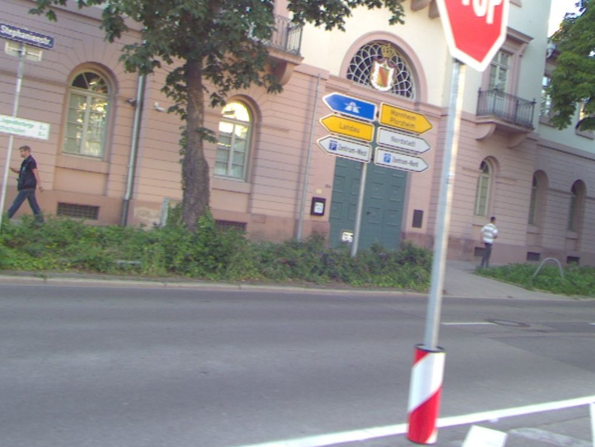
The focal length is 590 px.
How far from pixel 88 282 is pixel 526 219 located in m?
19.9

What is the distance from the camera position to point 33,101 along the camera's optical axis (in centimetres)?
1524

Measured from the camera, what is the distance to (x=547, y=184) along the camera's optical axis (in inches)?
1027

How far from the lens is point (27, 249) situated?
10.0 m

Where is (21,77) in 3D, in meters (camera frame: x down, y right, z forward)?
(-3.45, -6.68, 15.02)

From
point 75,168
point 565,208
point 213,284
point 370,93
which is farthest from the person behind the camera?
point 565,208

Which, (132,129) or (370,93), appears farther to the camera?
(370,93)

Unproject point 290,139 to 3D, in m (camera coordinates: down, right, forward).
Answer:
(-2.51, -0.19, 18.38)

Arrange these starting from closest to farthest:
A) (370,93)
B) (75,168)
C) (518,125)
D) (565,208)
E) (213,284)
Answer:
(213,284), (75,168), (370,93), (518,125), (565,208)

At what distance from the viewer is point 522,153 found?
24.0 m

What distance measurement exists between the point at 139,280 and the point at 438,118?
1495 centimetres

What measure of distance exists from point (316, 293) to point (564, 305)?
6943 millimetres

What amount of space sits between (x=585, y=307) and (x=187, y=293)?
10.3 metres

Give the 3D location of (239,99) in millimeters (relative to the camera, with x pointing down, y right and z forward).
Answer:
(-3553, -1687, 17670)

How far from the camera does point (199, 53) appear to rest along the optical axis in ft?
34.1

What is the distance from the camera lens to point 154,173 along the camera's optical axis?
53.7 ft

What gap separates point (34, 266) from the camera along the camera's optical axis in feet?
31.7

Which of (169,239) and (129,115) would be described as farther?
(129,115)

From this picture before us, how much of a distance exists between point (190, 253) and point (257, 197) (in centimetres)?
697

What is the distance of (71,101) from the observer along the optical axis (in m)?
16.2

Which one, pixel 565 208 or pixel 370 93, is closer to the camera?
pixel 370 93

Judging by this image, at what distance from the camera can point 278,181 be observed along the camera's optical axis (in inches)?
720

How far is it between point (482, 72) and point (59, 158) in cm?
1446
